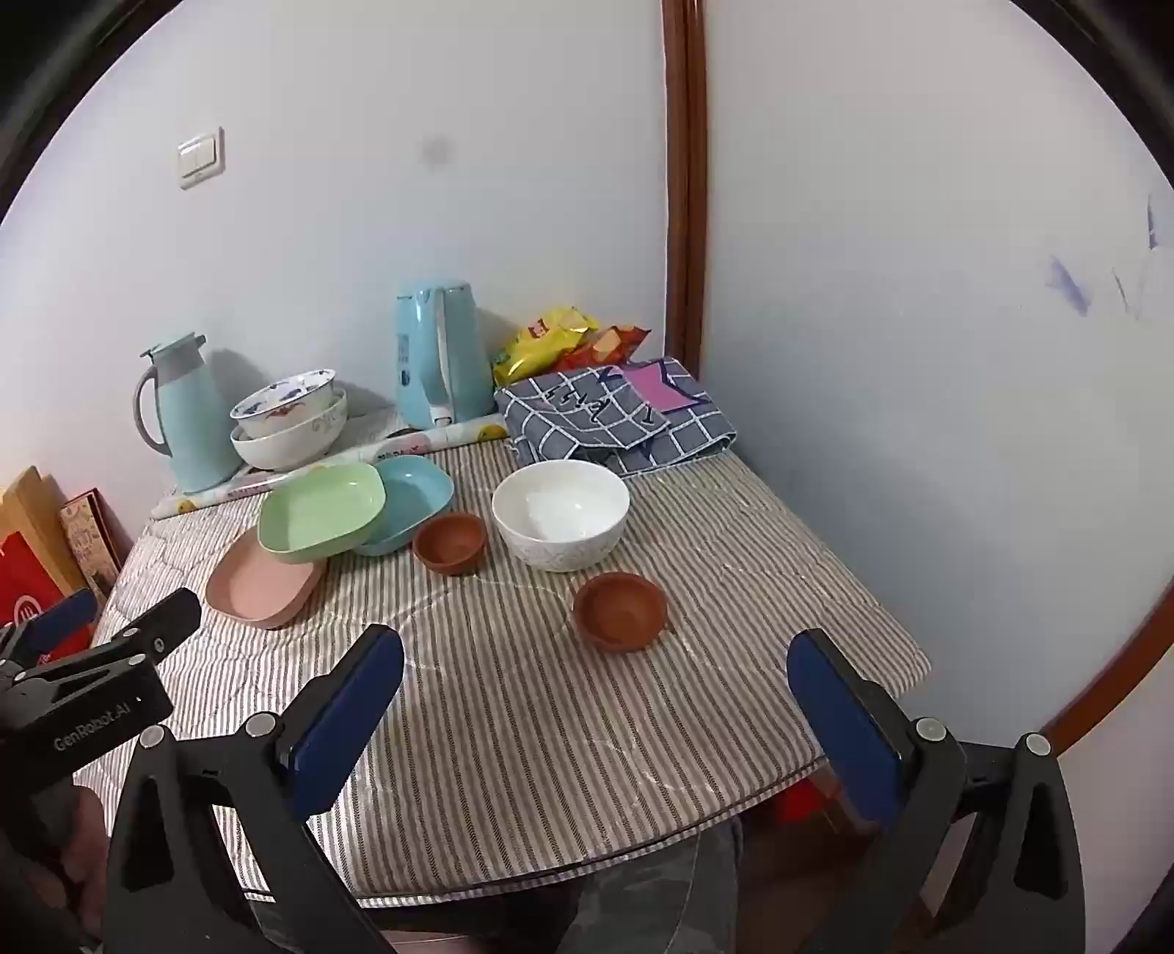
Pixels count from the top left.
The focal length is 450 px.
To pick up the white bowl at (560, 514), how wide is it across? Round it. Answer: Probably around 12 cm.
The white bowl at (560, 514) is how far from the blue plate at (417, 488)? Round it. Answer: It's about 18 cm.
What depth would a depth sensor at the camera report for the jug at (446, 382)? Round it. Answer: Roughly 56 cm.
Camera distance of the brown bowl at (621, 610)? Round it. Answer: I'd say 36 cm.
